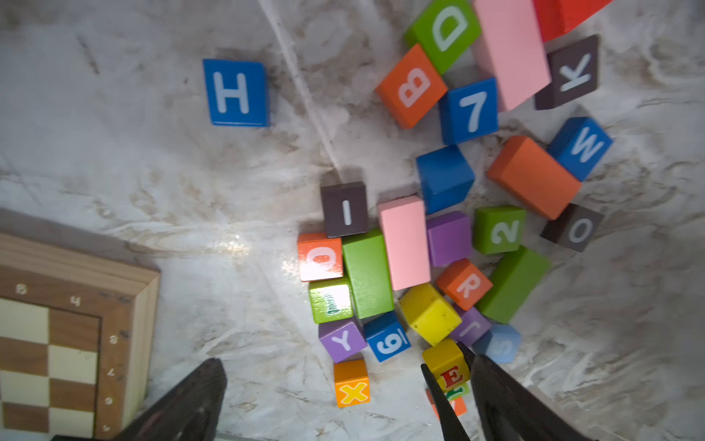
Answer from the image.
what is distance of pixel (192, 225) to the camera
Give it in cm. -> ~16.4 cm
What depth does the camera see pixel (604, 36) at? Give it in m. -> ~0.158 m
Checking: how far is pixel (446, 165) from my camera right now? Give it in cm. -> ~16.2 cm
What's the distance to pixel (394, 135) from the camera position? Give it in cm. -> ~16.1 cm
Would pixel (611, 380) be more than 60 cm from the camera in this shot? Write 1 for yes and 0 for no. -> 0
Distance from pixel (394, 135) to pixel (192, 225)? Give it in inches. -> ~5.7 in
